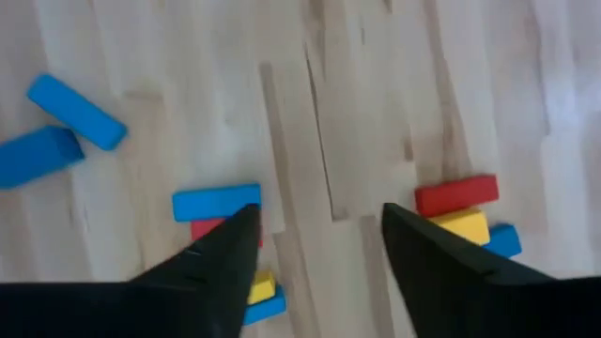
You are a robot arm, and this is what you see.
The hand is nearer to either the red block near column 447, row 197 or the blue rectangular block near column 211, row 203, and that one is the blue rectangular block.
To point right at the yellow block near column 264, row 283, I need to shift 0.04 meters left and 0.13 meters down.
Only counting the approach direction, the yellow block near column 264, row 283 is forward of the fingertip plane by 0.11 meters.
